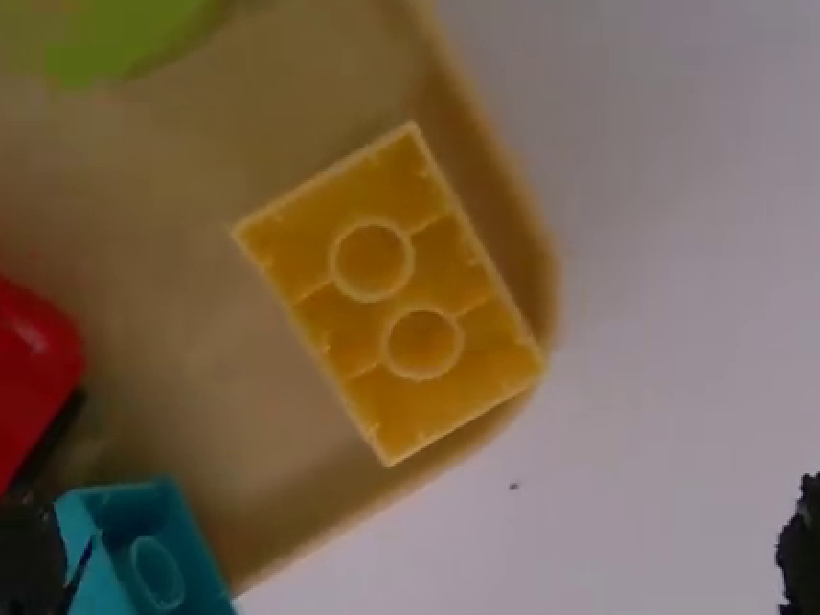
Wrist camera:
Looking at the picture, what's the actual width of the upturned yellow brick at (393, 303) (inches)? I'd say 1.3 inches.
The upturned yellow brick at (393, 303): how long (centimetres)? It comes to about 4.8 centimetres.
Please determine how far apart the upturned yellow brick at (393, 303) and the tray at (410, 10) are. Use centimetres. Around 5.0 centimetres.
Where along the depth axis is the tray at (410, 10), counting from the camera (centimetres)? It's 12.7 centimetres away.
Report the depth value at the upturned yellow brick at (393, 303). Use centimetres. Maybe 12.3 centimetres.
